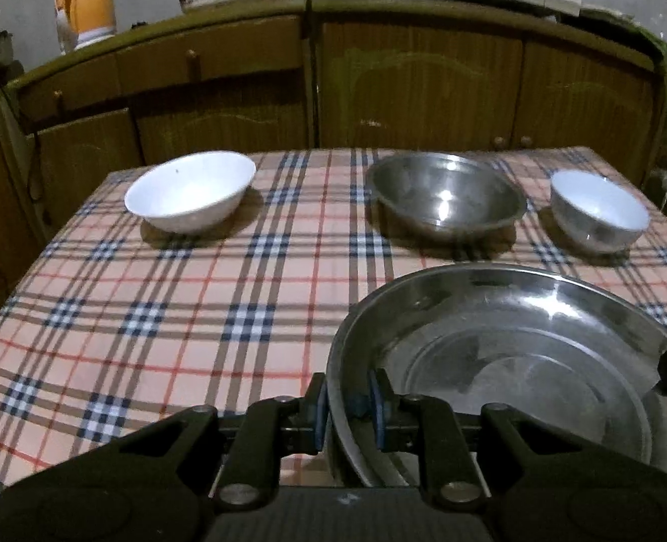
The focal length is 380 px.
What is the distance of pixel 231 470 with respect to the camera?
0.066 metres

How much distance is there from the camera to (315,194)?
0.444m

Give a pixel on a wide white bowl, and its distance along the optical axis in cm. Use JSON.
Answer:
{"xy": [191, 197], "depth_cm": 43.1}

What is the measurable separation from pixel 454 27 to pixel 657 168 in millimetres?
594

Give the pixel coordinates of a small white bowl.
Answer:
(596, 209)

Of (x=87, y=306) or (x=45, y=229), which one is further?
(x=45, y=229)

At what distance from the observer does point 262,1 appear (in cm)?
53.7

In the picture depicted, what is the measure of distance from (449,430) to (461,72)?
0.665 meters

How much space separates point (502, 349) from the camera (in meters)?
0.214

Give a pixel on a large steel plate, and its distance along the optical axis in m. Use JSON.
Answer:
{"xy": [519, 355], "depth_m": 0.210}

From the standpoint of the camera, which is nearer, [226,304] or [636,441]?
[636,441]

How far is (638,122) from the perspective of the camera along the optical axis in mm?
560

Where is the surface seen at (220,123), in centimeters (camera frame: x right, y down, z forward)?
(-22.2, -29.2, 67.8)

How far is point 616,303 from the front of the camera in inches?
7.59

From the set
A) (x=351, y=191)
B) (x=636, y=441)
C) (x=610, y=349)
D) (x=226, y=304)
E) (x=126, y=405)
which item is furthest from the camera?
(x=351, y=191)

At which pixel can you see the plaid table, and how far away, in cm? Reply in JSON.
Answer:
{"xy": [201, 315], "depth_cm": 30.2}

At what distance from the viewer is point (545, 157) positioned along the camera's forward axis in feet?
1.838

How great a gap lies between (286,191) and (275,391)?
0.909 feet

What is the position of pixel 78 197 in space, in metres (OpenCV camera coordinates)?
(-0.642, -0.195, 0.776)

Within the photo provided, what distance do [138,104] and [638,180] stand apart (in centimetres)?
111.2

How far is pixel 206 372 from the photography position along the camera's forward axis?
26.0cm

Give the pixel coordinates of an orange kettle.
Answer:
[85,7]

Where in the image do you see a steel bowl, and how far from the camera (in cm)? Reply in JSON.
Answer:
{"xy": [446, 199], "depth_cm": 41.5}
